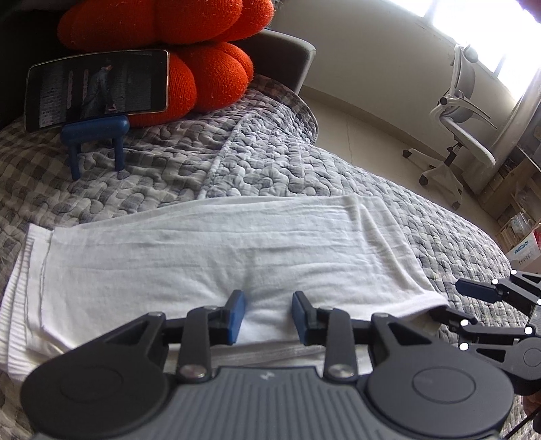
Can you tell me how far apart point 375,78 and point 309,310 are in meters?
2.11

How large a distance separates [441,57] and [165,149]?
7.280ft

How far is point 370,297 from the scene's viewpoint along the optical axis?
191 mm

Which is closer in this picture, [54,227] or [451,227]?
[54,227]

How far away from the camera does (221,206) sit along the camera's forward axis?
0.682 feet

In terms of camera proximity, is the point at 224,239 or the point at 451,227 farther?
the point at 451,227

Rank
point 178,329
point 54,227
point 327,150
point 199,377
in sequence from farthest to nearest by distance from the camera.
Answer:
point 327,150 > point 54,227 > point 178,329 > point 199,377

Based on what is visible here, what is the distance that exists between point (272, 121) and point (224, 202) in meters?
0.26

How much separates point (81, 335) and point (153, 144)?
0.798ft

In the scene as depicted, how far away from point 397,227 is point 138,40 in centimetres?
40.2

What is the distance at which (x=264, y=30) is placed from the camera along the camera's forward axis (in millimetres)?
425

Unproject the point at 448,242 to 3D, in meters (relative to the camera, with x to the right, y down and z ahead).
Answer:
(0.268, 0.006, 0.302)

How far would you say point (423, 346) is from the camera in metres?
0.06

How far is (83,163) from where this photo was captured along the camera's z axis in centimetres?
21.7

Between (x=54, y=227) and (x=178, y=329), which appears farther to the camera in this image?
(x=54, y=227)

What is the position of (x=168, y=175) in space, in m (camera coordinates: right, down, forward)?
(-0.100, -0.064, 0.239)

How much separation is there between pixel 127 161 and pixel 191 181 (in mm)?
86

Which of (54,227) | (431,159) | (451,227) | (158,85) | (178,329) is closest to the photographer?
(178,329)

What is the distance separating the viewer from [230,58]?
0.32m

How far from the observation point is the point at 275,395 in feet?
0.17

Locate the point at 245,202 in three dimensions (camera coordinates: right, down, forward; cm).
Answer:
(-1.9, -3.1, 21.9)

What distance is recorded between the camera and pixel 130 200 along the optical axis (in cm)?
21.3

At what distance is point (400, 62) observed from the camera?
4.593ft
